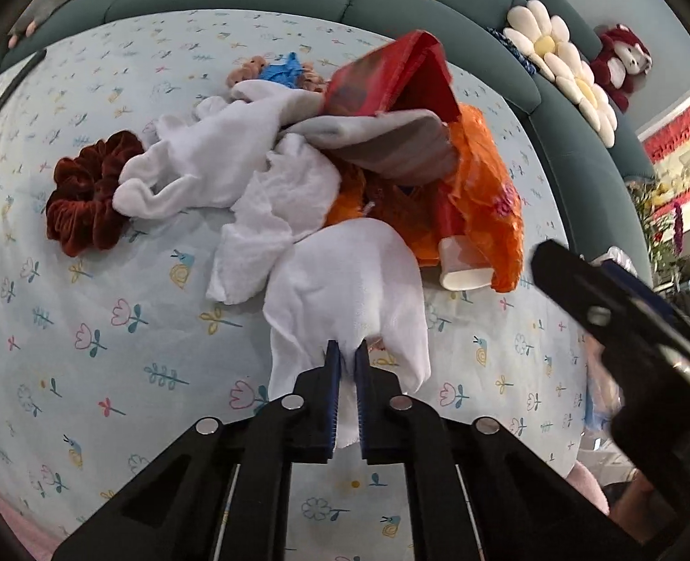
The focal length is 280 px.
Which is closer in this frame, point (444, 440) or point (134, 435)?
point (444, 440)

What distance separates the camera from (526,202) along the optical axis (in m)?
0.249

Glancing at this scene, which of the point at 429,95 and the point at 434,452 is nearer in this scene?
the point at 434,452

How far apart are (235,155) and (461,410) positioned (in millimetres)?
202

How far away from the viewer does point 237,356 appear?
0.419 ft

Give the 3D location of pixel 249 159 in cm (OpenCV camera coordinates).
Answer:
(-4.8, -6.1, 12.6)

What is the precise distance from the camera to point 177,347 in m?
0.119

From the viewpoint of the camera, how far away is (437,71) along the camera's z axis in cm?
10.2

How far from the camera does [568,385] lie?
0.658 feet

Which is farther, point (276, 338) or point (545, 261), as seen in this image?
point (276, 338)

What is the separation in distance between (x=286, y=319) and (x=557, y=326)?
0.830 feet

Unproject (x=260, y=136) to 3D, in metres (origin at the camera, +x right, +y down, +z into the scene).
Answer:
(-0.042, -0.071, 0.121)

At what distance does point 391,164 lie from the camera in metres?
0.134

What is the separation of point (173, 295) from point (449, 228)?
15.2cm

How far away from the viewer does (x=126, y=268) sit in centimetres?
11.9

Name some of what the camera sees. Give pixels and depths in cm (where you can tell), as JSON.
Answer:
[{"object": "grey folded cloth", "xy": [392, 149], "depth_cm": 12.3}, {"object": "red foil pouch", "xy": [392, 81], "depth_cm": 9.6}, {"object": "white crumpled cloth", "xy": [346, 289], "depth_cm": 11.8}, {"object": "dark-red velvet scrunchie", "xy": [88, 194]}]

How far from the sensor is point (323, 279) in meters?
0.120

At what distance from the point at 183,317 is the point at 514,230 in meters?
0.160
